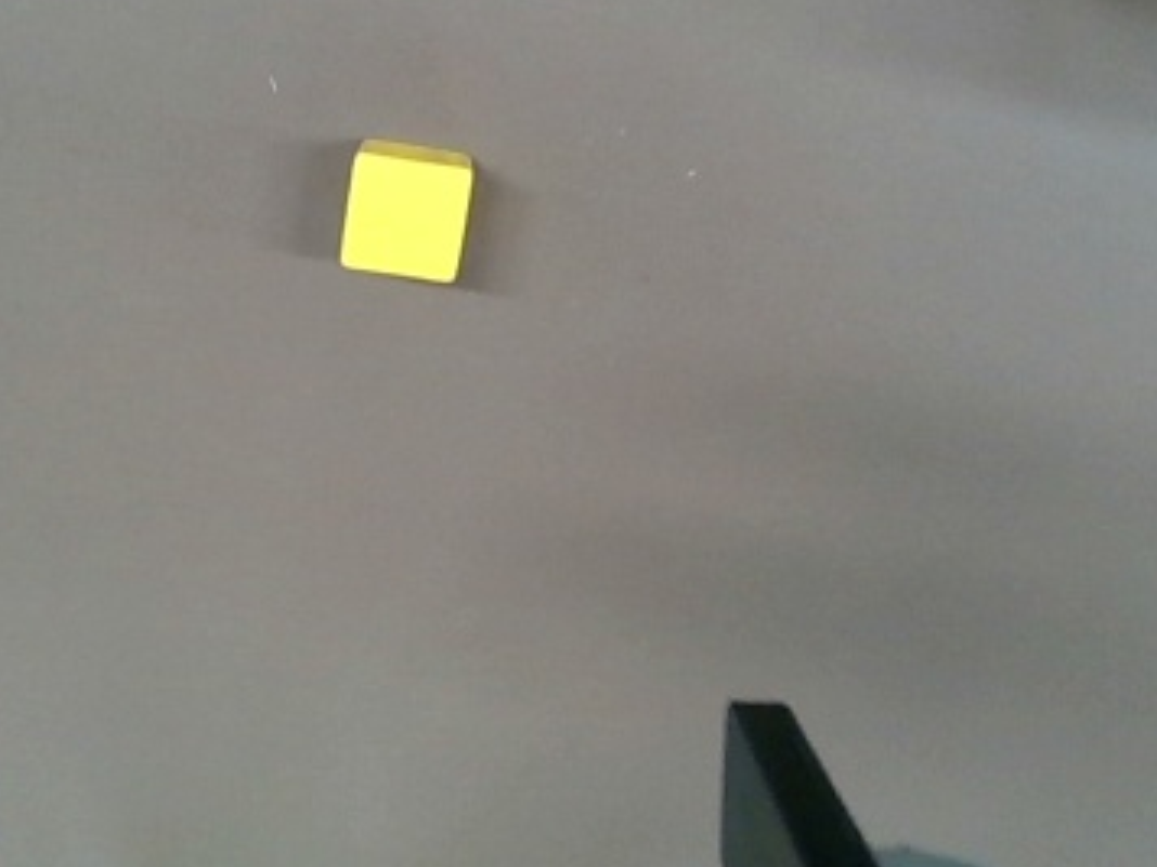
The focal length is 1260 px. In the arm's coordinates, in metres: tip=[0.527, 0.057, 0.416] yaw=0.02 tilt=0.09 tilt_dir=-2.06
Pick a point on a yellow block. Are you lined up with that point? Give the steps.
Yellow block: pixel (411, 189)
Spot straight below the gripper: (454, 245)
Gap right in the image ≈ -0.018 m
Gap up in the image ≈ 0.023 m
Image right, in the arm's axes = (cos(yaw), sin(yaw)) = (cos(0.02), sin(0.02)) = (1.000, 0.020)
Image up, in the arm's axes = (-sin(yaw), cos(yaw)) = (-0.020, 1.000)
Move = gap right × image right + gap up × image up = -0.018 × (1.000, 0.020) + 0.023 × (-0.020, 1.000) = (-0.018, 0.023) m
Goal = tip + move = (0.527, 0.057) + (-0.018, 0.023) = (0.509, 0.080) m
Distance to move = √((-0.018)² + 0.023²) = 0.029 m
Lined up (within 0.02 m)? 0.029 ≥ 0.02, so no
